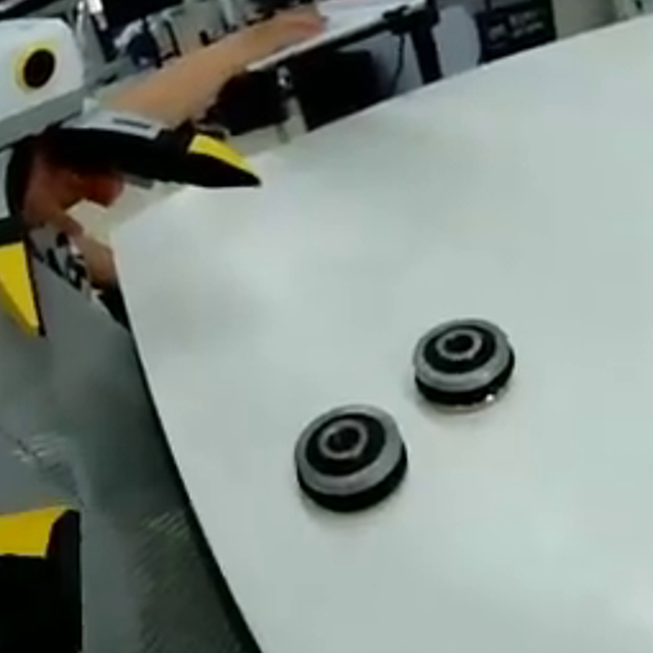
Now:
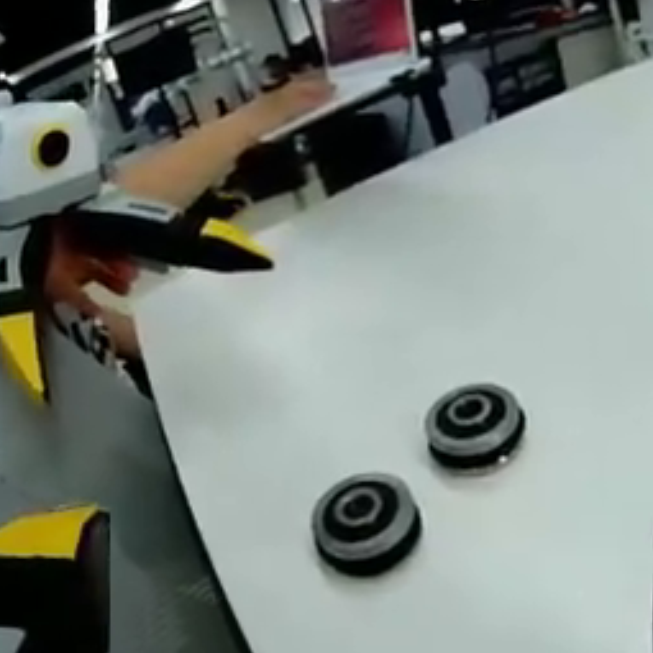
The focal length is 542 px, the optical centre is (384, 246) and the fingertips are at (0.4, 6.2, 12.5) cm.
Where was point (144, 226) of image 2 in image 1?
[129, 141]
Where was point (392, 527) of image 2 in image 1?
[378, 462]
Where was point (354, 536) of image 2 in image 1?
[338, 470]
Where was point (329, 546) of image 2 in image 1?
[311, 479]
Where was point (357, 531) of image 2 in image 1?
[341, 465]
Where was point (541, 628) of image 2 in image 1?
[532, 576]
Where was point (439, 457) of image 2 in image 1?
[425, 391]
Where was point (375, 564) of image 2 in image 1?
[359, 500]
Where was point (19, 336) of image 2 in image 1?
[8, 267]
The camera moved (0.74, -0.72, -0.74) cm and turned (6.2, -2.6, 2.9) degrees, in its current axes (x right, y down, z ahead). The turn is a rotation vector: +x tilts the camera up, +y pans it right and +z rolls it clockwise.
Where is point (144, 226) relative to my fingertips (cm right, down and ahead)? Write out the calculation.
Same point in image 1: (129, 141)
Lens distortion: too large to triangulate
Estimated depth ≈ 29.7 cm
Right of the camera ≈ -14.1 cm
Down from the camera ≈ -1.1 cm
Offset = (right, down, depth) - fingertips = (-14.1, -1.1, 29.7) - (0.4, 6.2, 12.5) = (-14.5, -7.3, 17.2) cm
Would the fingertips close on that exact spot? no
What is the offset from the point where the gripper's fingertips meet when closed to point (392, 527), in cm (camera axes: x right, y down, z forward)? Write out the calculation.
Same point in image 1: (378, 462)
Lens distortion: large, but it mostly cancels out here
Without the rotation = (378, 462) rotated by (-6.2, 2.6, -2.9) degrees = (416, 533)
Shift in x = 416 - 392 = 24 px
Pixels from centre = 416 - 384 = 32 px
Depth = (focal length * move right - pixels from centre * move ahead) / shift = (542 * 0.74 - 32 * (-0.74)) / 24 = (401.08 - (-23.68)) / 24 = 424.76 / 24 = 17.7 cm
Right of the camera ≈ 0.3 cm
Down from the camera ≈ 10.1 cm
Offset = (right, down, depth) - fingertips = (0.3, 10.1, 17.7) - (0.4, 6.2, 12.5) = (-0.1, 3.9, 5.2) cm
Would the fingertips close on that exact spot? no
